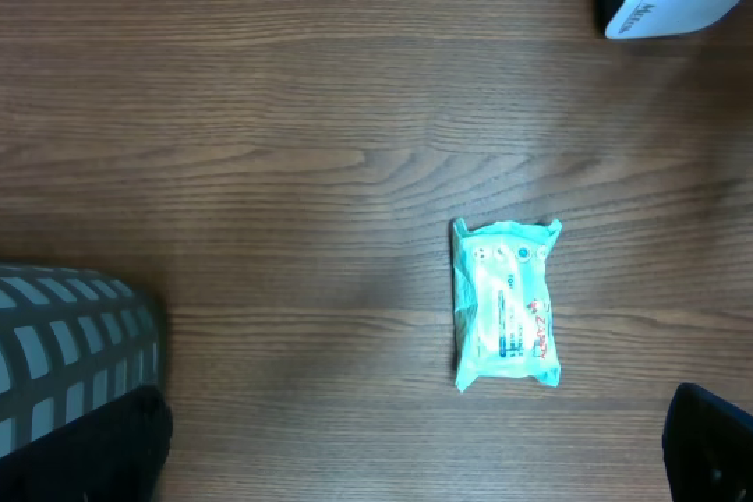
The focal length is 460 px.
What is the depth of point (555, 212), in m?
0.356
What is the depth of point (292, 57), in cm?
34.9
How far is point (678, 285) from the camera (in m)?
0.360
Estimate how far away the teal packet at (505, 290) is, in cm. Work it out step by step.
True size ≈ 11.4 cm
Endpoints: (505, 376), (506, 222)
Apparent size = √((506 − 505)² + (376 − 222)²) = 154 px
Depth = focal length × true size ÷ apparent size = 460 × 11.4 ÷ 154 = 34.1 cm
